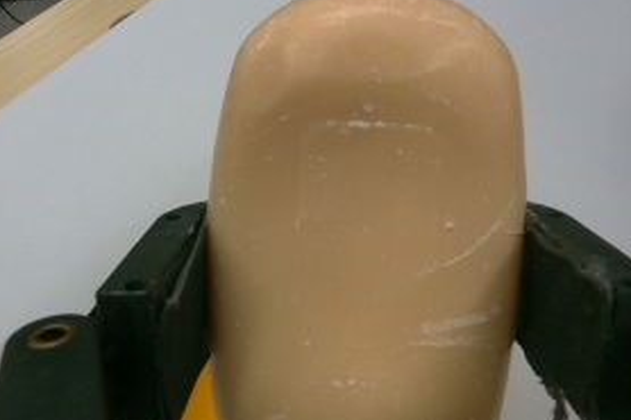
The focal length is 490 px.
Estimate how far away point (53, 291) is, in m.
0.204
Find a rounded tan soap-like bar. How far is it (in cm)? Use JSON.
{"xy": [366, 203], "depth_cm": 7.9}
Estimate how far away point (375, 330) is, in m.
0.079
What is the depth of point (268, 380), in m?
0.080
